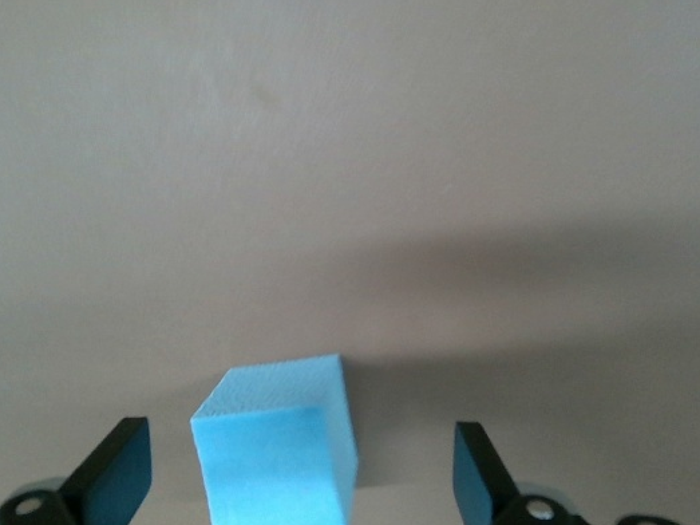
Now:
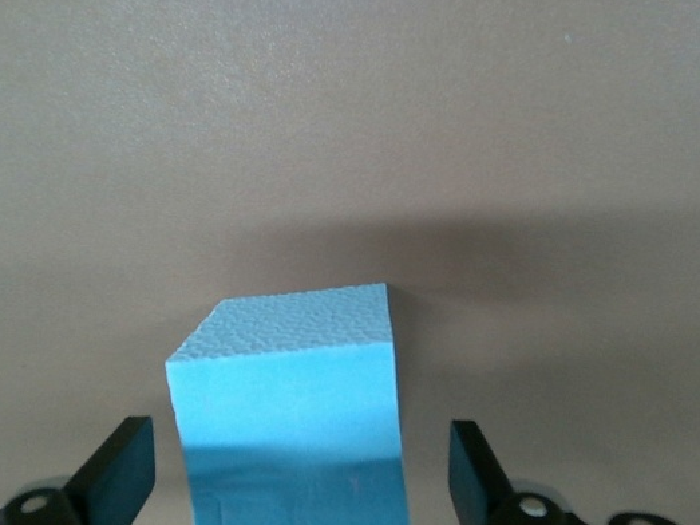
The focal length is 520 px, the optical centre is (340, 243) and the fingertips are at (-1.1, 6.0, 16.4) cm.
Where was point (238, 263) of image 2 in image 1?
[244, 324]
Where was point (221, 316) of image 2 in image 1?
[225, 382]
